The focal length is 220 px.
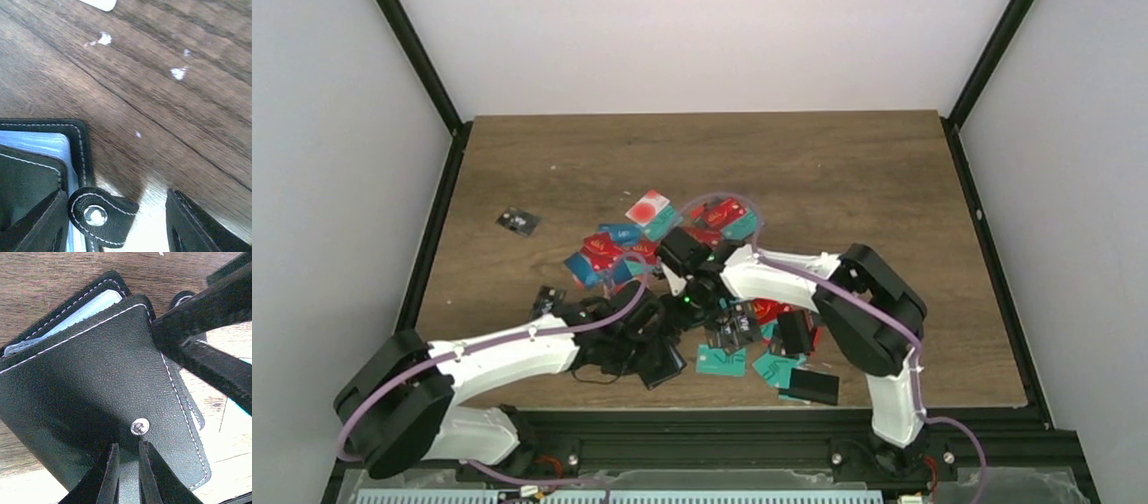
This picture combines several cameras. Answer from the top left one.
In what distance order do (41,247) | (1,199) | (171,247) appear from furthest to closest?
(1,199) > (171,247) > (41,247)

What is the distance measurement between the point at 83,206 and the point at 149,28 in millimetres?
74

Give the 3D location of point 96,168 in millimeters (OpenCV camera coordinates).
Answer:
(-15, 21, 110)

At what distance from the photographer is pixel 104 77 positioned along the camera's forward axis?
9.6 cm

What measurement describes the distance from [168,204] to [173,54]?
58 mm

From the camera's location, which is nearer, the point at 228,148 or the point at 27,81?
the point at 228,148

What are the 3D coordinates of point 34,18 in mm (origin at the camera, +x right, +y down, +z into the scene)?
(-42, -49, 99)

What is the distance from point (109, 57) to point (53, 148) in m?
0.047

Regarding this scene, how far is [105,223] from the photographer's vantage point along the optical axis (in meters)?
0.092

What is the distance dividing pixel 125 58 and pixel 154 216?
7.4cm

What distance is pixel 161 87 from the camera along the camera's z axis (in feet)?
0.295

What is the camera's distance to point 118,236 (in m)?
0.094

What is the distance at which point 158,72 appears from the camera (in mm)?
89

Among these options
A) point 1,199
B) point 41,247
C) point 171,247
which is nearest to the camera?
point 41,247

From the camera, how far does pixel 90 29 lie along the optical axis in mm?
92

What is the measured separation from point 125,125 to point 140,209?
4.2 centimetres

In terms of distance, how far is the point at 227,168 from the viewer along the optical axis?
90mm

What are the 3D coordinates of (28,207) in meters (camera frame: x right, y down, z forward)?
(-0.045, 0.038, 0.100)

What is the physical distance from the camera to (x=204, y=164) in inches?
3.66

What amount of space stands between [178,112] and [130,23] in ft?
0.132

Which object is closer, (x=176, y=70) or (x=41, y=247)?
(x=41, y=247)

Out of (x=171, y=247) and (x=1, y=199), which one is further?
(x=1, y=199)

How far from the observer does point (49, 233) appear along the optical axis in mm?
67
